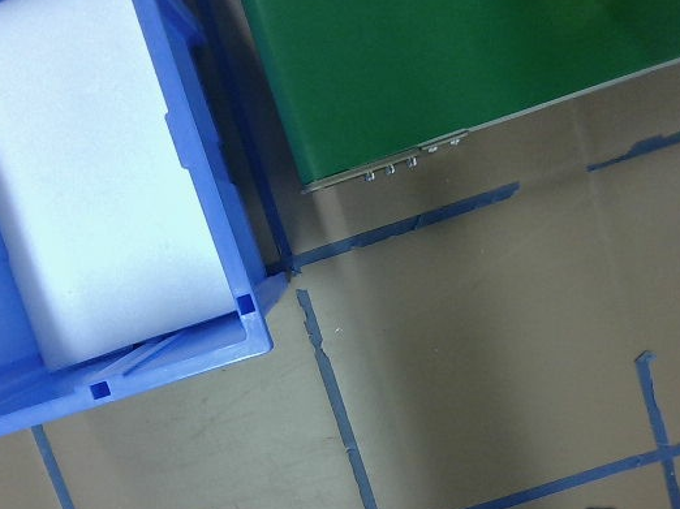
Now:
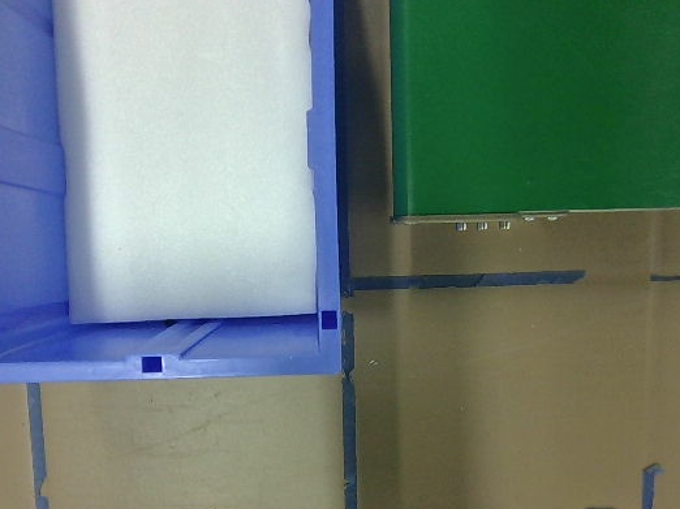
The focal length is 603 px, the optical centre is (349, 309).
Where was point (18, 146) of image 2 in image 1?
out of view
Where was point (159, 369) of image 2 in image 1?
[108, 392]
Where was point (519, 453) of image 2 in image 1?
[505, 378]
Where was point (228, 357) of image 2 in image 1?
[166, 363]
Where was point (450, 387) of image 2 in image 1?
[418, 332]
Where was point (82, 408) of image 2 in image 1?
[89, 444]
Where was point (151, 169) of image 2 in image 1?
[74, 210]
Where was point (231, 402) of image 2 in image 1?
[219, 403]
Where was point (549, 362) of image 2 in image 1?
[508, 282]
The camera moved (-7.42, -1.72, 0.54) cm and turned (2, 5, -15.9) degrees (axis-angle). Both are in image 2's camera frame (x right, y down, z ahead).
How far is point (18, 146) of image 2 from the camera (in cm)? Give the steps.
Match in image 1: out of view, so can't triangulate
Depth by eye: about 36.3 cm
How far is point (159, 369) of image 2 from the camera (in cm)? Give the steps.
Match in image 1: (108, 392)
Lens distortion: small
Corrected for the turn = (108, 392) rotated by (-2, -5, 15.9) degrees = (27, 337)
Parallax in x = 27 - 159 = -132 px
Pixels from centre = 27 - 349 = -322 px
Depth = (focal length * move right - pixels from centre * move ahead) / parallax = (603 * (-7.42) - (-322) * 0.54) / (-132) = (-4474.26 - (-173.88)) / (-132) = -4300.38 / (-132) = 32.6 cm
